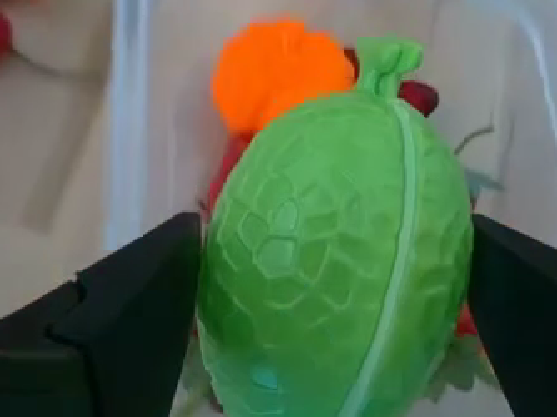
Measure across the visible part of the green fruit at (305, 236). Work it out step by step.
Physical span ~ 4.9 cm
Edge pixels: (204, 236), (472, 236)
Span in the image = 472 - 204 = 268 px
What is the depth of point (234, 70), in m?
0.183
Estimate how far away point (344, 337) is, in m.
0.085
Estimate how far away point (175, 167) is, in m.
0.205
